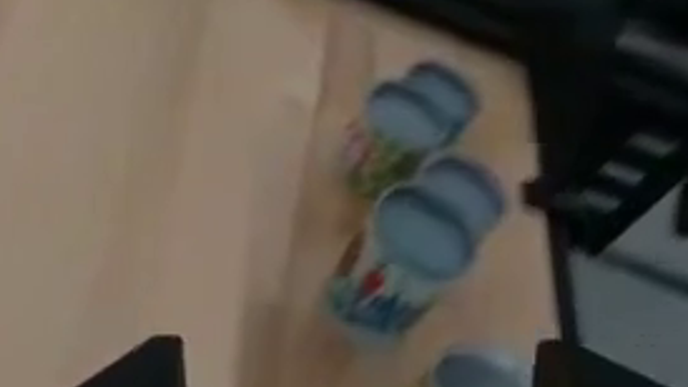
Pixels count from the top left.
Operator: Can you tell how far the surface at x=149, y=247 is from the camera? Reply in plain English.
Robot: 299 mm from the camera.
Operator: What's nearer the camera in this picture, the surface at x=284, y=229 or the surface at x=214, y=245? Reply in plain English.
Robot: The surface at x=214, y=245, I think.
Operator: the surface at x=664, y=348 or the surface at x=553, y=330 nearer to camera
Reply in plain English.
Robot: The closer one is the surface at x=553, y=330.
